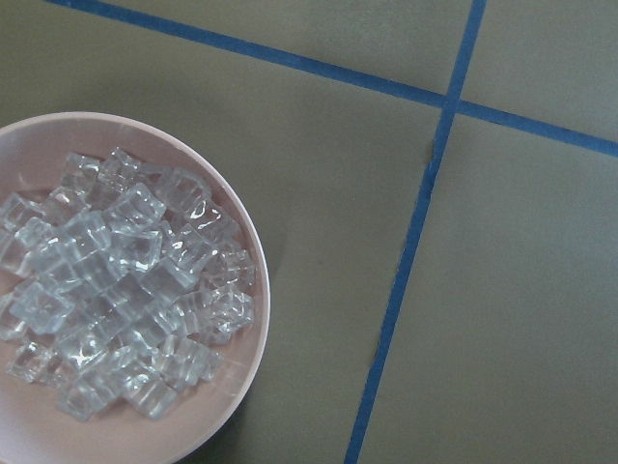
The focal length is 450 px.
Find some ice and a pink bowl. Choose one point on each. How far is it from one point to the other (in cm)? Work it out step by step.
Ice: pixel (136, 250), depth: about 27.3 cm
Pink bowl: pixel (37, 434), depth: about 27.4 cm
Offset across the image: about 13.0 cm
Depth offset = 27.4 - 27.3 = 0.1 cm
Straight-line distance = sqrt(offset across the image^2 + depth offset^2) = sqrt(13.0^2 + 0.1^2) = 13.0 cm
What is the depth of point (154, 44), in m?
0.33
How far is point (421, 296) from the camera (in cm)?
33.8
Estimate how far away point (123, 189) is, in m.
0.29
